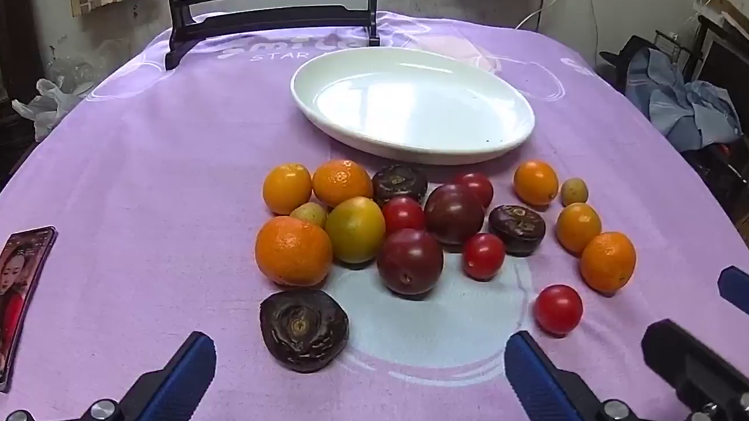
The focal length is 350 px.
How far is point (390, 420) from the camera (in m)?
0.160
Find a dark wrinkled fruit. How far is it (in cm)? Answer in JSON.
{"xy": [303, 329], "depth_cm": 17.3}
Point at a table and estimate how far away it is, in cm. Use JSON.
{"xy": [146, 181], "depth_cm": 27.8}
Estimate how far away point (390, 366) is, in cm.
18.0
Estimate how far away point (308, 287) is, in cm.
21.2
